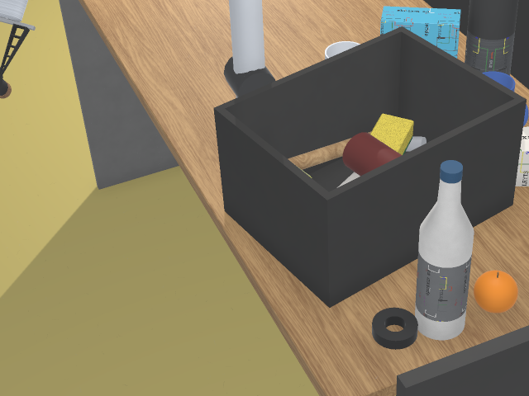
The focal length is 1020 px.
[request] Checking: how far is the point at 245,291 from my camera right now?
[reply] 9.0 ft
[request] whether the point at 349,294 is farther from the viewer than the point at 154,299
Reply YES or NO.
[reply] NO
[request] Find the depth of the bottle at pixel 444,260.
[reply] 4.7 ft
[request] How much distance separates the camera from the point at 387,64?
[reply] 6.0 ft
